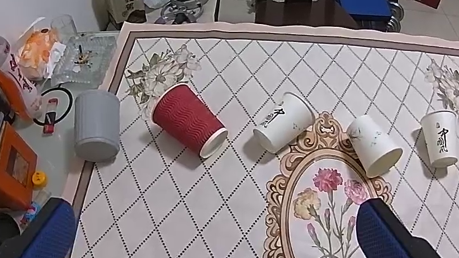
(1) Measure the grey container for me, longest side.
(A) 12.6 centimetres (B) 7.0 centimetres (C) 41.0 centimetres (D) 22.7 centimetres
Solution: A
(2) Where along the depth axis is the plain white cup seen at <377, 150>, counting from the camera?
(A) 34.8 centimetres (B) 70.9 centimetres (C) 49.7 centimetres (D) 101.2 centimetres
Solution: C
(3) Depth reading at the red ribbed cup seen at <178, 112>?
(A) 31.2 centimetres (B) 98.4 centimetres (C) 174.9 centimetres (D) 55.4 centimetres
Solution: D
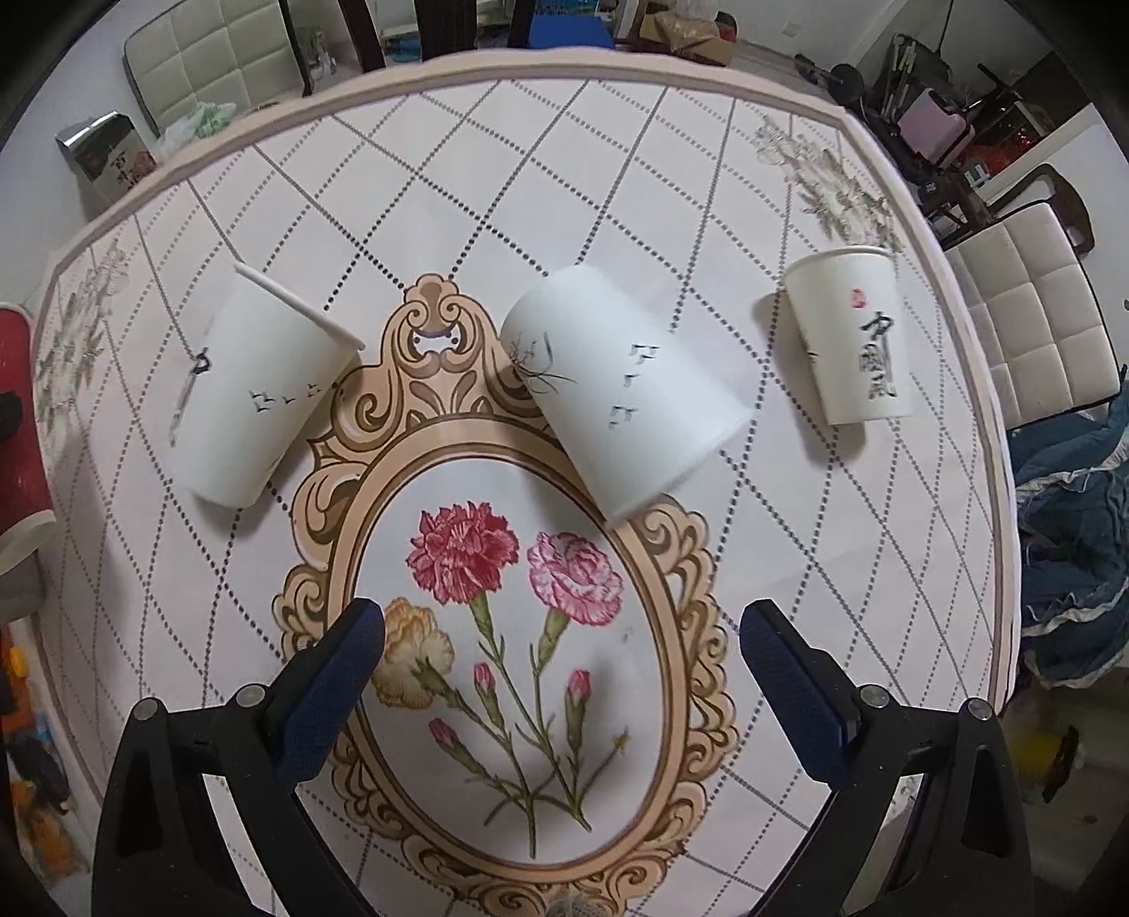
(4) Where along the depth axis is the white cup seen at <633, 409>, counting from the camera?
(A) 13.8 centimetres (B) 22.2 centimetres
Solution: A
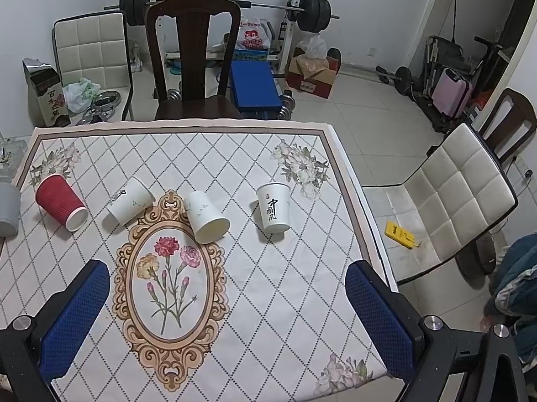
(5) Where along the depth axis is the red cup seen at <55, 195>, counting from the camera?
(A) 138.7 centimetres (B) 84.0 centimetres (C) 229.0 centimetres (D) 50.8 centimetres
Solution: D
